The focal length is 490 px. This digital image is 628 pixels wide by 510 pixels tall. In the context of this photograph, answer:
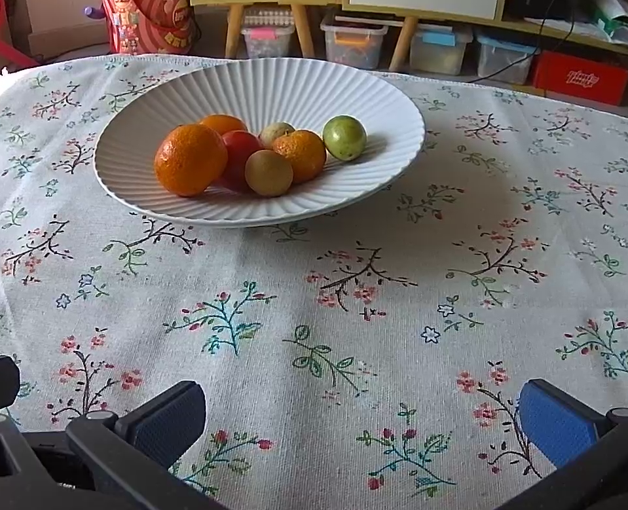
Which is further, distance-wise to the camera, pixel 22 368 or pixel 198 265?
pixel 198 265

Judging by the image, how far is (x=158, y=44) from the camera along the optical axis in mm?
1199

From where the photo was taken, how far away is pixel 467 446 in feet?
0.61

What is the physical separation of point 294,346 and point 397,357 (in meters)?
0.05

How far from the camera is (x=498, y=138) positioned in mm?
375

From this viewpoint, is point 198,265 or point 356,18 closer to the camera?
point 198,265

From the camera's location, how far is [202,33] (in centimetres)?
132.0

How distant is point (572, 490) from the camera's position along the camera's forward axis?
59 mm

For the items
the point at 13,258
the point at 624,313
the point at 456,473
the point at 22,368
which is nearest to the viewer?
the point at 456,473

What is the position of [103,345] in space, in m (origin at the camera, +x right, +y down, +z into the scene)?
(-0.106, 0.044, 0.226)

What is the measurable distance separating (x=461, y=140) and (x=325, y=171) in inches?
5.32

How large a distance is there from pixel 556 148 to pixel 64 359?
390 millimetres

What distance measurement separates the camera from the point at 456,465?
0.18 metres

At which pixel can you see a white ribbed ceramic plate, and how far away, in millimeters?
[260,101], 360 millimeters

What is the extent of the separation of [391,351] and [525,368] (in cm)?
6.7

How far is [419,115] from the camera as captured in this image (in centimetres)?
29.9

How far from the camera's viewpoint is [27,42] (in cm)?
146.4

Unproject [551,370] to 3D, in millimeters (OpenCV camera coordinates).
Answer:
(115, 56, 213)
